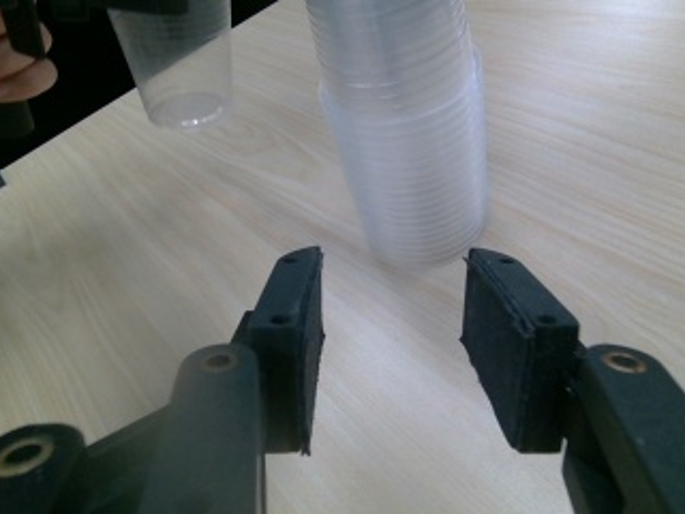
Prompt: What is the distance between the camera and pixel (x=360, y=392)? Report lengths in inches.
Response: 8.2in

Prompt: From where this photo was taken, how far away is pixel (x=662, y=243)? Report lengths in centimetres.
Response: 21.6cm

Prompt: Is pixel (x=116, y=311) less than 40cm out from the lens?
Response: yes

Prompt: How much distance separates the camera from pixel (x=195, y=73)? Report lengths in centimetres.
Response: 22.7cm

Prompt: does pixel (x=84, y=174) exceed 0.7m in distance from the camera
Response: no

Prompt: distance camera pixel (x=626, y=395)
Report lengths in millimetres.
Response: 61mm

